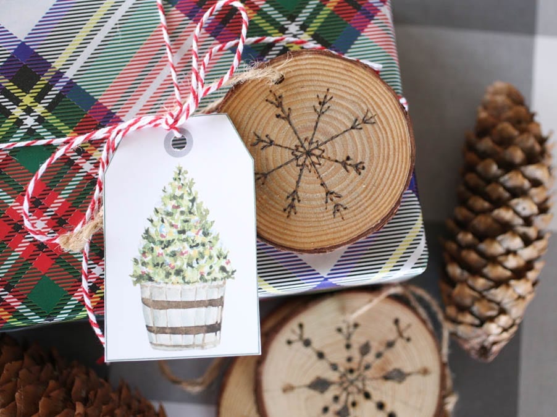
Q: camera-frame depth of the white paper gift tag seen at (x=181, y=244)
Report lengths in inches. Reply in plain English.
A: It's 9.8 in away.
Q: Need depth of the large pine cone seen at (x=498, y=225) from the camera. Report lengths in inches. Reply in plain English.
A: Somewhere near 12.8 in.
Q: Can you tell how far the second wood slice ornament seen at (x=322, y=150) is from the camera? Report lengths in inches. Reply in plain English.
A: The depth is 10.4 in.
